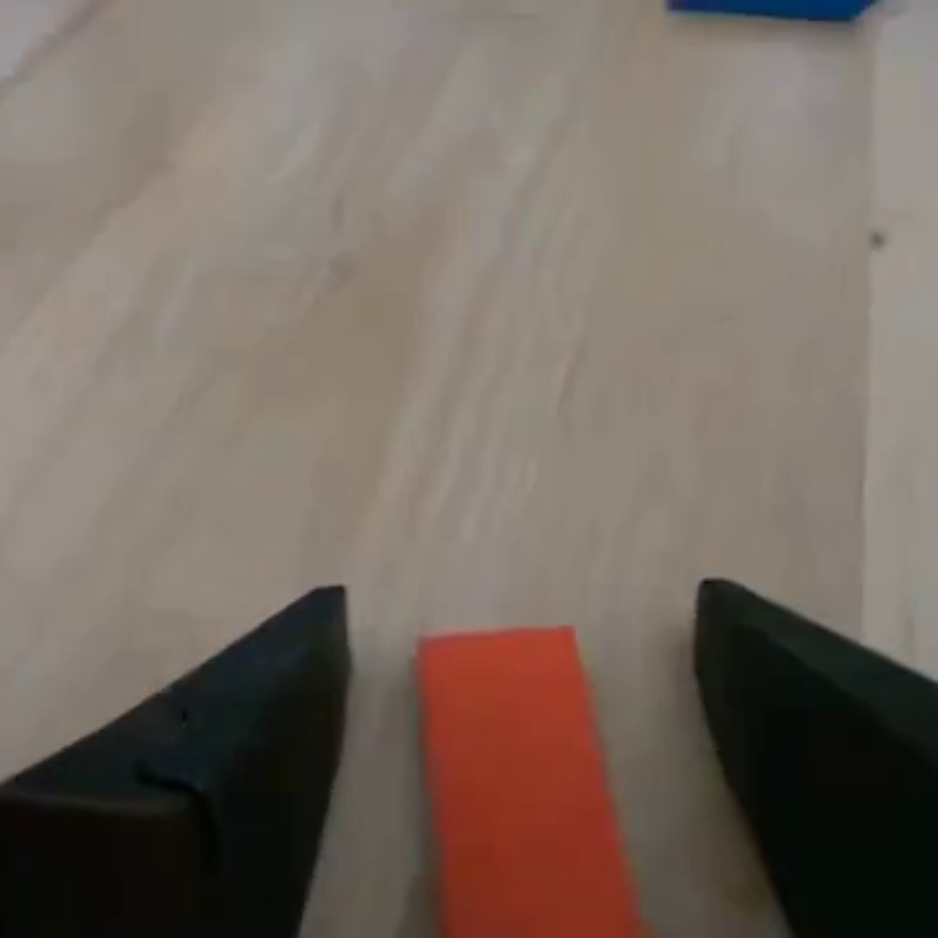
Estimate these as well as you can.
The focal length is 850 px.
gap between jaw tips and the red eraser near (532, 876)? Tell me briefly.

Measured at the fingertips, my distance to the red eraser near (532, 876) is 1.3 inches.

